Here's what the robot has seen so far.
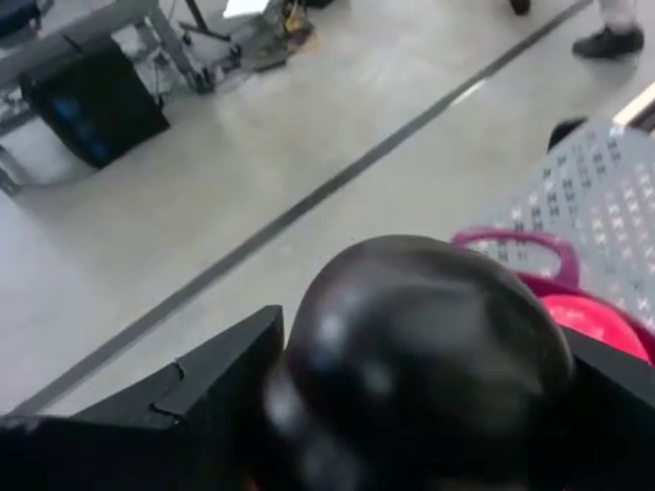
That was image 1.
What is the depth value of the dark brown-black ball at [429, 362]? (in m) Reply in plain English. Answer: I'd say 0.06 m.
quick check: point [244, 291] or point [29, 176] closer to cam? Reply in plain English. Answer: It looks like point [244, 291] is nearer.
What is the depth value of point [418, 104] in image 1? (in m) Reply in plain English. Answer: The depth is 2.05 m.
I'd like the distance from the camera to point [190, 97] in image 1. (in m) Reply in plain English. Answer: 2.75 m, roughly.
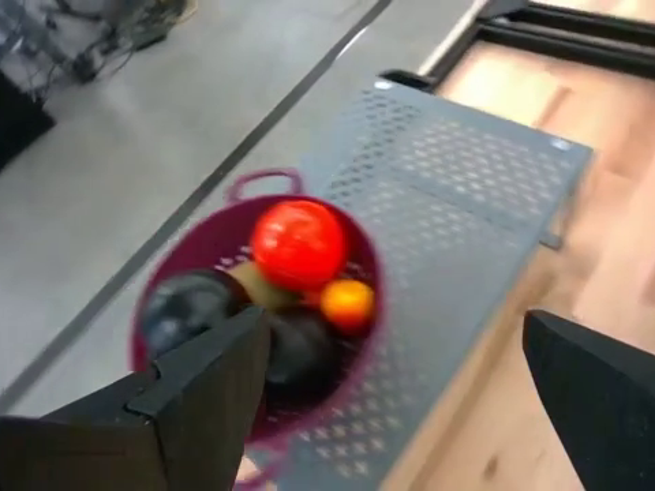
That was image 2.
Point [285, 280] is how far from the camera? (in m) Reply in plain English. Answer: Depth: 0.25 m.
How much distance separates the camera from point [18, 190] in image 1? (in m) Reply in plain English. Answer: It's about 2.64 m away.
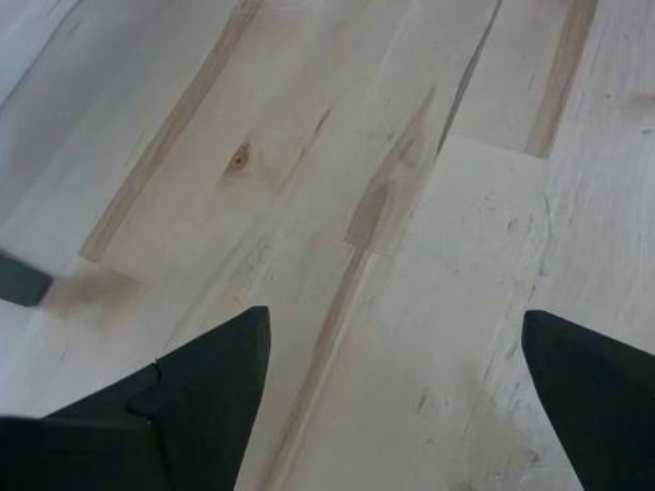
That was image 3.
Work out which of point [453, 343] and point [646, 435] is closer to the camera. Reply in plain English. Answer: Closer: point [646, 435]
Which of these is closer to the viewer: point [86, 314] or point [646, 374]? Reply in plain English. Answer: That would be point [646, 374].
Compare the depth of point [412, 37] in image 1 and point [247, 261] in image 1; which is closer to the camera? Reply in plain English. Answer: Going with point [247, 261] in image 1.
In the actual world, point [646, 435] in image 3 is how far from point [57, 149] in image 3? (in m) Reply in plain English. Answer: Close to 0.25 m.
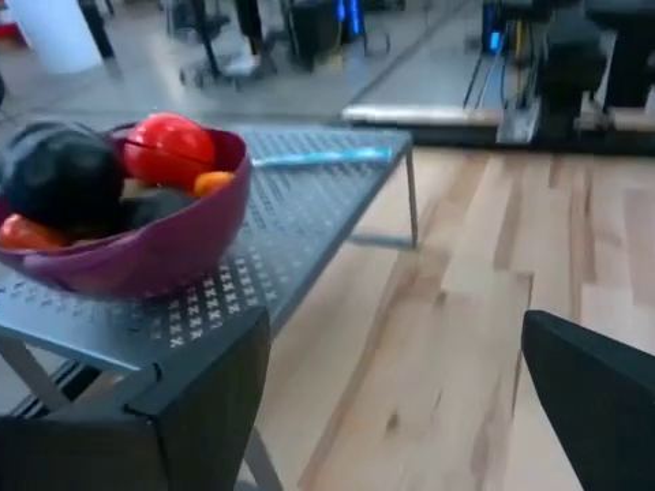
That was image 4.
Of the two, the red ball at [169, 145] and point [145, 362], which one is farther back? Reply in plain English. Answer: The red ball at [169, 145], it's more distant.
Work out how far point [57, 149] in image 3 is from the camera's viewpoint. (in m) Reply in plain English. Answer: Its depth is about 0.22 m.
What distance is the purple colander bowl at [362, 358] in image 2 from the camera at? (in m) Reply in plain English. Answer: Close to 0.22 m.
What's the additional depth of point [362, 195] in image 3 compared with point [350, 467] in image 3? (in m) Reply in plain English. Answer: I'd say 0.04 m.
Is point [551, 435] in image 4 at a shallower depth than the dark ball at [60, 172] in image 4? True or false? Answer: False.
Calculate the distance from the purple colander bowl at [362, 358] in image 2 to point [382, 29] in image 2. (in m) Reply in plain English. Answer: It's about 2.16 m.
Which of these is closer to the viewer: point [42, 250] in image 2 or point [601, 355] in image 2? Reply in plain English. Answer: Point [601, 355] in image 2, it seems.
